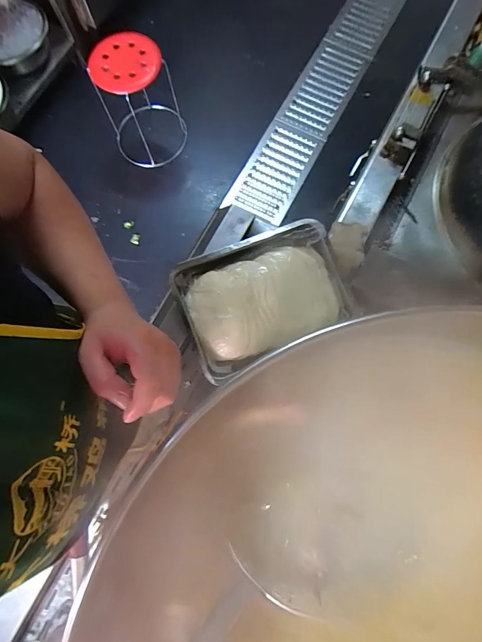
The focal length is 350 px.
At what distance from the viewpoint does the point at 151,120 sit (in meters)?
1.69

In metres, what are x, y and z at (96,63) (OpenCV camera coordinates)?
(-0.563, -1.009, 1.274)

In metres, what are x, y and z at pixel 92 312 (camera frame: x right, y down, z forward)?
(-0.155, -0.011, 0.354)

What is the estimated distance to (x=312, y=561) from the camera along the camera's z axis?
527 millimetres

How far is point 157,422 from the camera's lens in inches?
29.08

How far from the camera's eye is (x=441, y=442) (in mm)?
551

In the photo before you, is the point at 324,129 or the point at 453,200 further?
the point at 324,129

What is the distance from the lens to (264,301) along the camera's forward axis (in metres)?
0.69

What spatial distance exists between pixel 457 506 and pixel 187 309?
1.837ft

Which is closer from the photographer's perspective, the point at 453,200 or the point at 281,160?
the point at 453,200

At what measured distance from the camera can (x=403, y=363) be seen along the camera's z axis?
1.868 ft

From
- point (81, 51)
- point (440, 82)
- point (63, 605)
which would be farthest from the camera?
point (81, 51)

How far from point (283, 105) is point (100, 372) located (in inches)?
76.37

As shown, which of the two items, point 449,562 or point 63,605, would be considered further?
point 63,605

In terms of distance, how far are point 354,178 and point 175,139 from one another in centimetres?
109.0

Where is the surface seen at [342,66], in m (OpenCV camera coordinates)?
(0.556, -1.408, 1.831)

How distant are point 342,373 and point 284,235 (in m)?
0.32

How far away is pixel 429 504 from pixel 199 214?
1.47 metres

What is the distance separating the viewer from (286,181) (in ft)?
5.63

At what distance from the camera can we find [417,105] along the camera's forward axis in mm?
795

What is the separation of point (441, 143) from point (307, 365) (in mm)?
728

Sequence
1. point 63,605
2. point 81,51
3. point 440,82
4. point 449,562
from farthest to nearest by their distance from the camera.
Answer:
point 81,51
point 440,82
point 63,605
point 449,562

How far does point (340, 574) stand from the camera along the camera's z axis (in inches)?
20.37
